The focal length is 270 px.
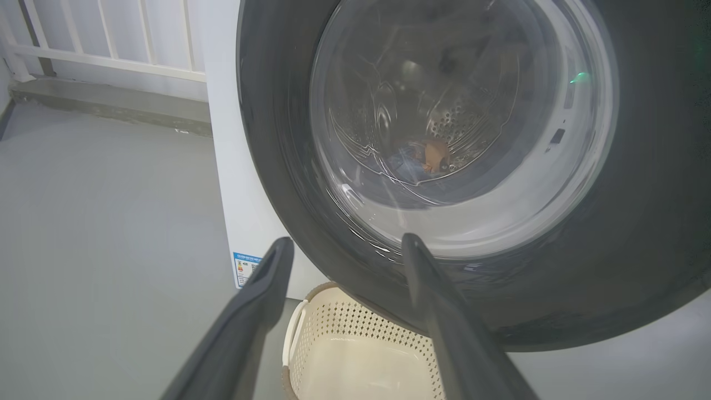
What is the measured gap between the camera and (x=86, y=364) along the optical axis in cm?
42.4

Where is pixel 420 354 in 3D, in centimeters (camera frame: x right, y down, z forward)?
(12.8, 32.4, 54.0)

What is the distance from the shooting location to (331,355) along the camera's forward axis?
1.721 feet

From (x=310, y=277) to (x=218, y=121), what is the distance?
1.057ft

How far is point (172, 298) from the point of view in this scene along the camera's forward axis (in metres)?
0.555

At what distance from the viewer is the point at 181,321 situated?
0.520 meters

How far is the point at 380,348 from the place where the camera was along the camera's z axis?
0.549 m

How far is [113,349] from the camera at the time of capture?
45.2 centimetres

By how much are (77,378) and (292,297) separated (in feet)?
1.206

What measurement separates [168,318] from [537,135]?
720 millimetres

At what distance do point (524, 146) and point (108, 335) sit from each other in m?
0.769

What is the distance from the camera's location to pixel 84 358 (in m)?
0.429

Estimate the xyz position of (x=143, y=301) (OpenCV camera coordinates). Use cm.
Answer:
(-43.5, 21.9, 53.4)

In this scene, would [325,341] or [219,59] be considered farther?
[325,341]

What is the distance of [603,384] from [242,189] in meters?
0.804

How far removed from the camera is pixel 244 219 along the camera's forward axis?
0.467 metres

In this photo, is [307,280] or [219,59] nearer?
[219,59]

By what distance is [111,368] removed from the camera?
1.409ft

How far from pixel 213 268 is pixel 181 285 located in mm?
70

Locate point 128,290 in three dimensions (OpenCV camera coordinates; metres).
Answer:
(-0.476, 0.201, 0.546)
